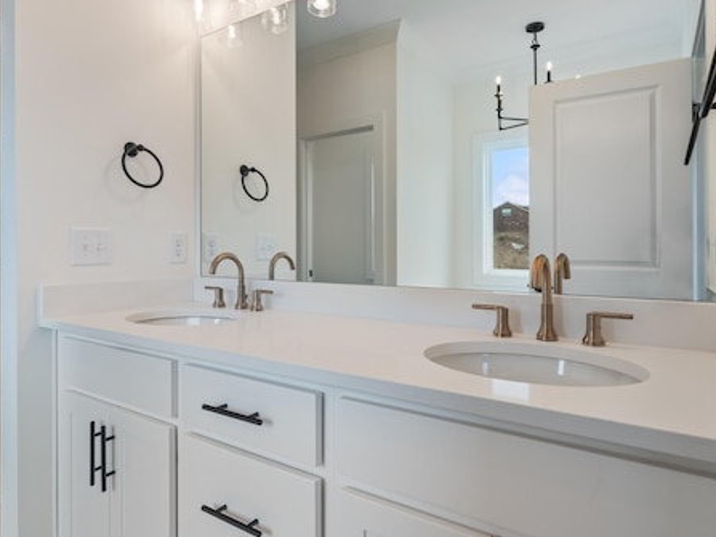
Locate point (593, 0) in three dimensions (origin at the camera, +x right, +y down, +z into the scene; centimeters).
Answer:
(58, -66, 111)

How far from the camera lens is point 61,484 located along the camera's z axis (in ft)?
4.81

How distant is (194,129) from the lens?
1.92 metres

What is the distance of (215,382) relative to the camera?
1034mm

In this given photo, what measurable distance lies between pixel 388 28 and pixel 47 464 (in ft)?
5.76

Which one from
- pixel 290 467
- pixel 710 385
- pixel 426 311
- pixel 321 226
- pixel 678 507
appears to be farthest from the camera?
pixel 321 226

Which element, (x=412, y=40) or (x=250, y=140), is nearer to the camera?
(x=412, y=40)

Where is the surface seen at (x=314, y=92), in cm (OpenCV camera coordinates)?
(-15, -63, 164)

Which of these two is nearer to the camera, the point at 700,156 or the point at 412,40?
the point at 700,156

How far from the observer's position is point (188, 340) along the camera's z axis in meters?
1.10

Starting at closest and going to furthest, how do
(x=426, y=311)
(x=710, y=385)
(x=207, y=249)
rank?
(x=710, y=385)
(x=426, y=311)
(x=207, y=249)

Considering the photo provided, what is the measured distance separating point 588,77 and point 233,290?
1383 mm

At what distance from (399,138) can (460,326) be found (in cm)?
61

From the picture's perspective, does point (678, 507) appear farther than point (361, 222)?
No

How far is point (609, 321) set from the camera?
1.06 metres

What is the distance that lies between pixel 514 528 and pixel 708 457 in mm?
270

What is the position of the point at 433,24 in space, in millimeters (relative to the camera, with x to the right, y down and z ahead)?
(229, -739, 1369)

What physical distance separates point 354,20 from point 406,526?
4.83 ft

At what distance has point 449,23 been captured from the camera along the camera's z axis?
134 centimetres

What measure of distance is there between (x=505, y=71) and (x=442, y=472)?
1013 millimetres

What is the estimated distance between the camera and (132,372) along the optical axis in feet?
4.02

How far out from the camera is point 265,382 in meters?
0.94

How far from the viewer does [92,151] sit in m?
1.59
